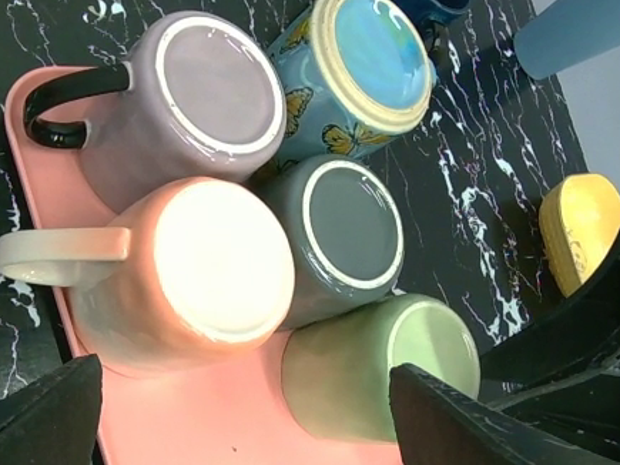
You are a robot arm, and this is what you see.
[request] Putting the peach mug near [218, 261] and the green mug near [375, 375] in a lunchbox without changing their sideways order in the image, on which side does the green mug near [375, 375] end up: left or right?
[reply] Right
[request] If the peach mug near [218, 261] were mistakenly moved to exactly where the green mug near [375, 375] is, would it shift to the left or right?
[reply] Right
